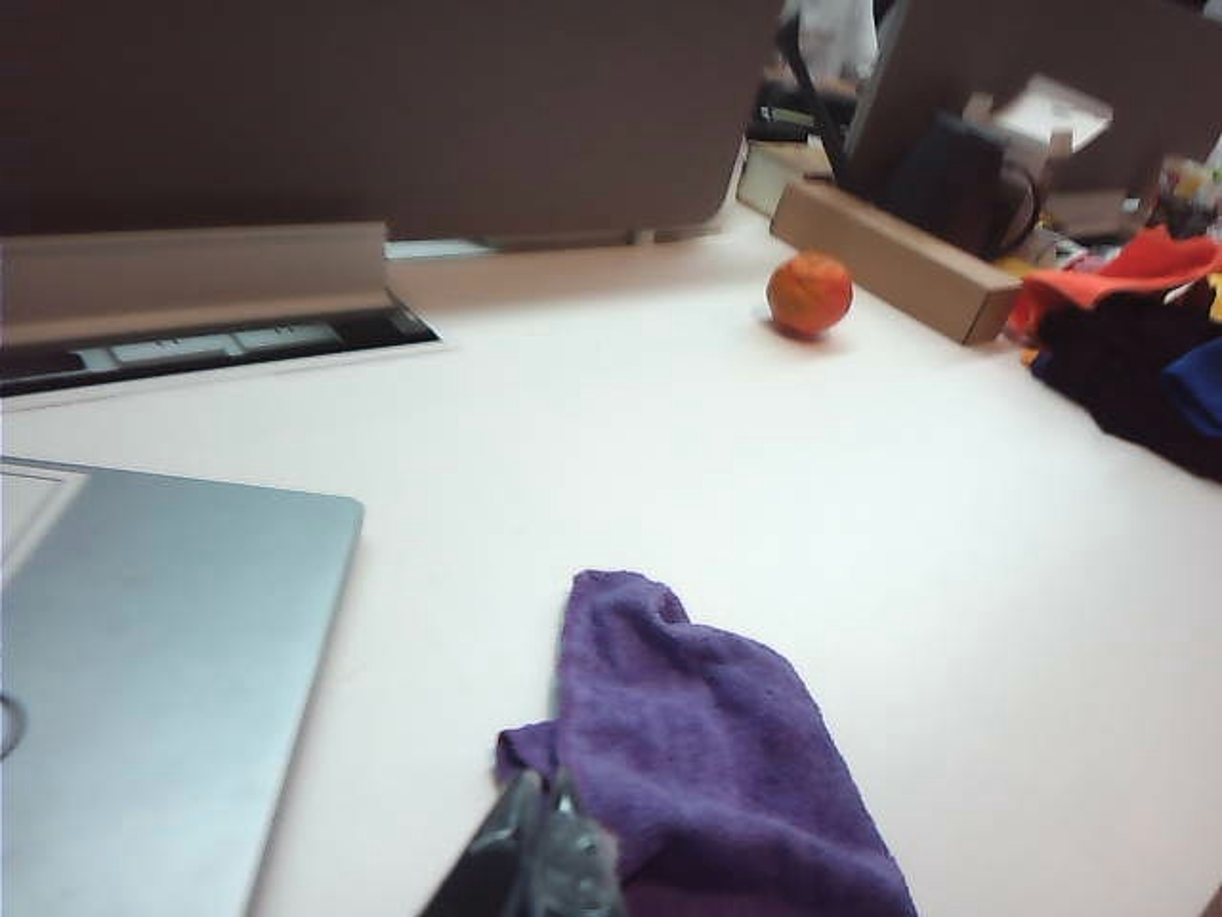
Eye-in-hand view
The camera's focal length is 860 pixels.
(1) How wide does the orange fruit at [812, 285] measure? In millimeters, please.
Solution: 80
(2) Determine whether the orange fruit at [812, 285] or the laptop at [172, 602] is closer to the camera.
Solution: laptop
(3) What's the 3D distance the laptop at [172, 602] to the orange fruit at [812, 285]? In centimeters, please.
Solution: 62.5
